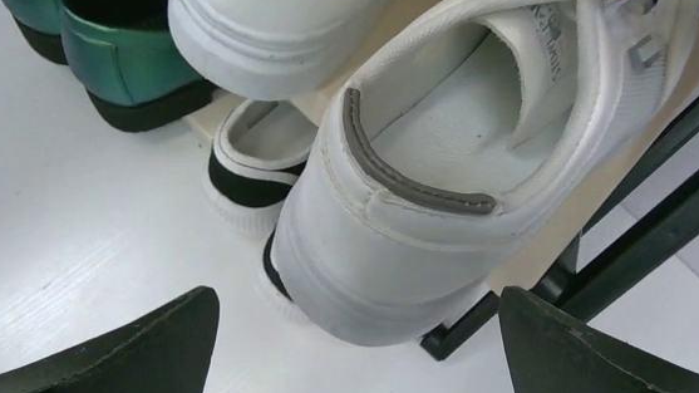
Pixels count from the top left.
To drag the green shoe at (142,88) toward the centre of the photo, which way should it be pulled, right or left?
Right.
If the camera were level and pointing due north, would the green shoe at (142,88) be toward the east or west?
West.
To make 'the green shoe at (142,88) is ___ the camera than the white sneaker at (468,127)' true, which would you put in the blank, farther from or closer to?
Farther from.
